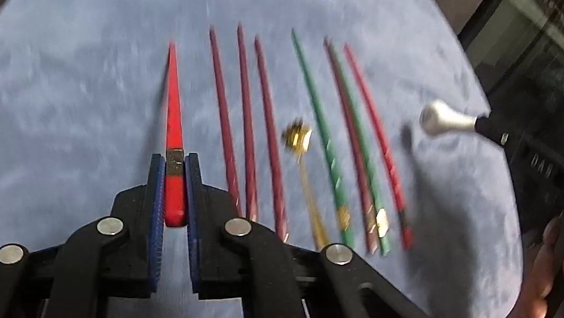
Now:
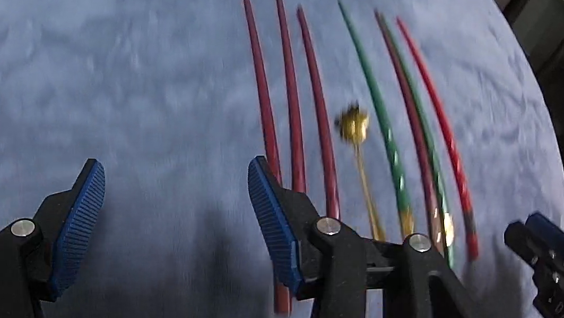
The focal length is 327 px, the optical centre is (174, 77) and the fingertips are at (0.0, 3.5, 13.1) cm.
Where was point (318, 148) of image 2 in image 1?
[267, 156]
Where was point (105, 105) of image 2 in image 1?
[97, 120]
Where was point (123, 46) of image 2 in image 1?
[109, 72]
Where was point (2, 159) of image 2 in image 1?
[14, 165]
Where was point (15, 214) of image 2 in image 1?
[30, 211]
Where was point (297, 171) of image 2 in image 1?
[249, 175]
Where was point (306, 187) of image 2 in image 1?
[257, 188]
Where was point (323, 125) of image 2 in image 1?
[271, 137]
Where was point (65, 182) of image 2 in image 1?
[70, 183]
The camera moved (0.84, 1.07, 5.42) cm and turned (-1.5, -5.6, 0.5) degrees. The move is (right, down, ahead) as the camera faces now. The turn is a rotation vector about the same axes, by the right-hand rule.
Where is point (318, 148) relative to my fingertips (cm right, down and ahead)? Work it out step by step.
Match in image 1: (267, 156)
Lens distortion: too large to triangulate
Estimated depth: about 19.3 cm
Right of the camera: about 9.3 cm
Down from the camera: about 4.5 cm
From the fingertips = (right, down, depth) - fingertips = (9.3, 4.5, 19.3) - (0.0, 3.5, 13.1) = (9.3, 1.0, 6.2) cm
Is that point where the fingertips would close? no
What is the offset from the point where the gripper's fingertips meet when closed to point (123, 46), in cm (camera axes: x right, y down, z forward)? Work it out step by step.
Match in image 1: (109, 72)
Lens distortion: small
Corrected for the turn = (109, 72) rotated by (1.5, 5.6, -0.5) degrees = (142, 64)
Shift in x = 142 - 123 = 19 px
Pixels from centre = 142 - 174 = -32 px
Depth = (focal length * move right - pixels from centre * move ahead) / shift = (327 * 0.84 - (-32) * 5.42) / 19 = (274.68 - (-173.44)) / 19 = 448.12 / 19 = 23.6 cm
Right of the camera = (x - centre x) * depth / focal length = (123 - 174) * 23.6 / 327 = -3.7 cm
Down from the camera = (y - centre y) * depth / focal length = (46 - 77) * 23.6 / 327 = -2.2 cm
From the fingertips = (right, down, depth) - fingertips = (-3.7, -2.2, 23.6) - (0.0, 3.5, 13.1) = (-3.7, -5.7, 10.5) cm
Is that point where the fingertips would close? no
